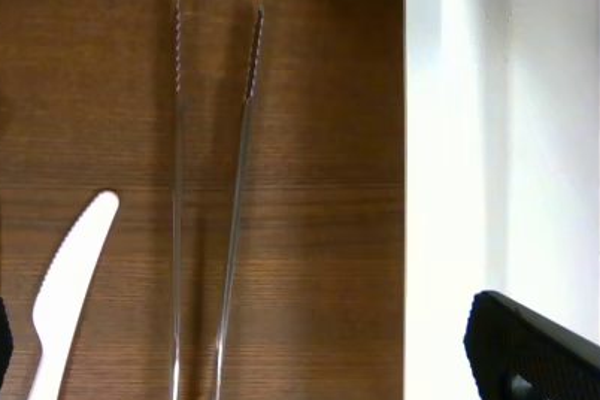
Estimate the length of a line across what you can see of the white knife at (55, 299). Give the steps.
Actual span: about 2.2 cm
Opposite edges: (39, 295), (82, 308)
Apparent span = sqrt((82 - 39)^2 + (308 - 295)^2) = 45 px
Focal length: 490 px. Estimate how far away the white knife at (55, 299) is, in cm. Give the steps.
Depth = focal length * actual span / apparent span = 490 * 2.2 / 45 = 24.0 cm
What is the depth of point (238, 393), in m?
0.24
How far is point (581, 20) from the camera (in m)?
0.22
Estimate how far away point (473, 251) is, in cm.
25.7
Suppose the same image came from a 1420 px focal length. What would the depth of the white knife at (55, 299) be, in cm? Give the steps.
Depth = focal length * actual span / apparent span = 1420 * 2.2 / 45 = 69.4 cm
